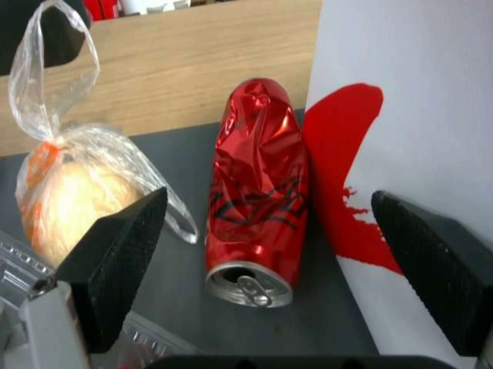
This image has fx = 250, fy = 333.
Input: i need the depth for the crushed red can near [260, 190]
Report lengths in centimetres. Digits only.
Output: 16.5
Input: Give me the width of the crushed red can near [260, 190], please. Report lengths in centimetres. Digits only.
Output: 6.9
